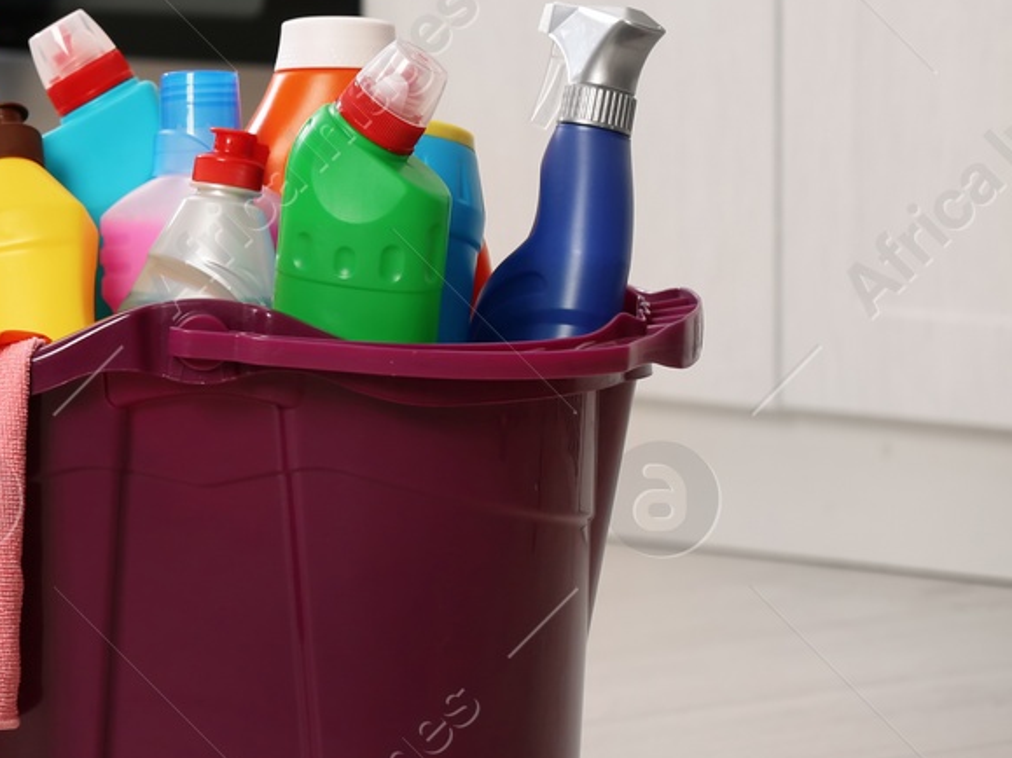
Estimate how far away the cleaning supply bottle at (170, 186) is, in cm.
447.3
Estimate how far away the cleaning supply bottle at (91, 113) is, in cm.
449.9
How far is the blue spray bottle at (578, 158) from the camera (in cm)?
437.8
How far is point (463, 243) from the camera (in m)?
4.429
